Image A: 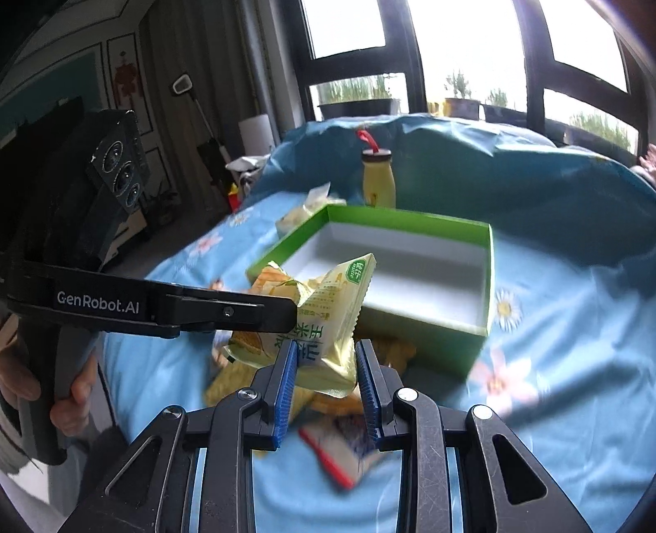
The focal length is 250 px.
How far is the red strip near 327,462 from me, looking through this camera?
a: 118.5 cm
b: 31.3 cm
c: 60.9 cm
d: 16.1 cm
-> d
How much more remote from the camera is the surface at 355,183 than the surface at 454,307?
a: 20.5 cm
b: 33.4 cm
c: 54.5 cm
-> b
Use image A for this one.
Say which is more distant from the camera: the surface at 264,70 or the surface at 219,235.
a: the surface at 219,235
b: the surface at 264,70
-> b
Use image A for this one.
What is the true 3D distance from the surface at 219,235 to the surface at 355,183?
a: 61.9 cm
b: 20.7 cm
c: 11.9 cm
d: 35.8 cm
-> d
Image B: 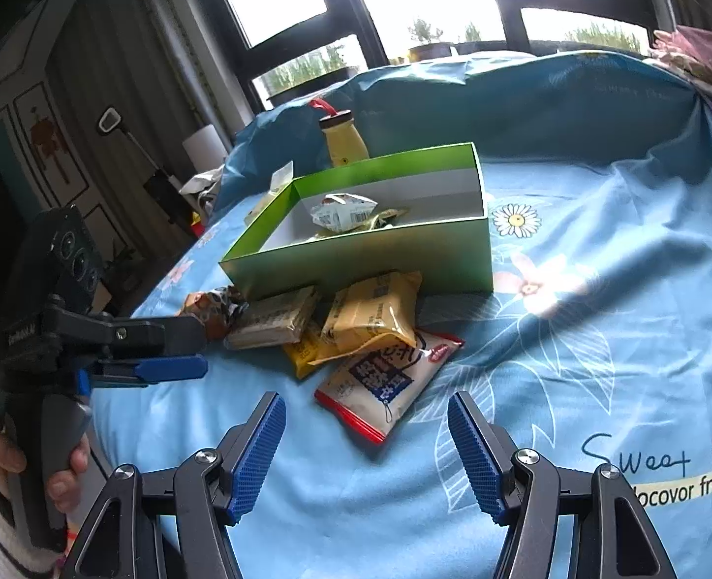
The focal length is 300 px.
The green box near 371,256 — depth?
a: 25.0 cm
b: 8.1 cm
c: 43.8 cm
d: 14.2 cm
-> a
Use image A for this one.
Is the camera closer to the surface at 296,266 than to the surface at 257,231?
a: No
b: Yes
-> b
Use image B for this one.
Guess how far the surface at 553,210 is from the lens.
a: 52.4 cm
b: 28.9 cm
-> b
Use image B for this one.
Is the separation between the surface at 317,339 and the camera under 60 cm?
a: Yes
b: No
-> a
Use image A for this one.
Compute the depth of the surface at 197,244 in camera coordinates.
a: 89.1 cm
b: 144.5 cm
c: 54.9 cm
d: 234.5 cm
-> c
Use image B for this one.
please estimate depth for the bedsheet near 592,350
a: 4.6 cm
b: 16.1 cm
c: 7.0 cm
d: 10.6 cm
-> b
